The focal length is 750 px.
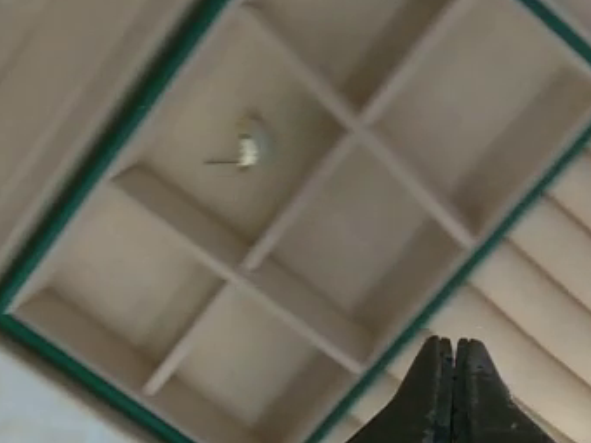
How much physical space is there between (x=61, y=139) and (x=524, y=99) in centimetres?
11.5

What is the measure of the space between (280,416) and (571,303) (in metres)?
0.093

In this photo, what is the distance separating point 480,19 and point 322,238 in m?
0.071

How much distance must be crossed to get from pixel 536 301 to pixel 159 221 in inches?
3.90

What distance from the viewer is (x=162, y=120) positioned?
0.203 metres

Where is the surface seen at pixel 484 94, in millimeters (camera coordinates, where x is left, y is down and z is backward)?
(-49, -33, -193)

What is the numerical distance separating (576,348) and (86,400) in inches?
5.31

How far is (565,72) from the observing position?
183 mm

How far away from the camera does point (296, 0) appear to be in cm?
19.7

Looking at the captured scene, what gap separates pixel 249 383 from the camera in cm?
22.6

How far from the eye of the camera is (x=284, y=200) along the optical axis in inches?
8.22

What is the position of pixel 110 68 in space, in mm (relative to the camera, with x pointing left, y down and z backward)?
(42, -36, -191)

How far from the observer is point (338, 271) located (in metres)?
0.211

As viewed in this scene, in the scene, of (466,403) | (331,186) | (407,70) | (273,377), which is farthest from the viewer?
(273,377)

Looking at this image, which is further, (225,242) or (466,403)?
(225,242)

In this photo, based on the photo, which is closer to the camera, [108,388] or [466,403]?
[466,403]

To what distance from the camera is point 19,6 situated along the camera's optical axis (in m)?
0.177

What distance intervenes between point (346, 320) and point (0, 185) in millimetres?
93

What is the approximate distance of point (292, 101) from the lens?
0.664 ft

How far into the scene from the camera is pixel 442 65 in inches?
7.55

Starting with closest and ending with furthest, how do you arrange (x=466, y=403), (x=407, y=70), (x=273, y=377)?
(x=466, y=403)
(x=407, y=70)
(x=273, y=377)

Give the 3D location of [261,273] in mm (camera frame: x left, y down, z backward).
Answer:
(8, 14, -206)

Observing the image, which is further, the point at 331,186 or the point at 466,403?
the point at 331,186
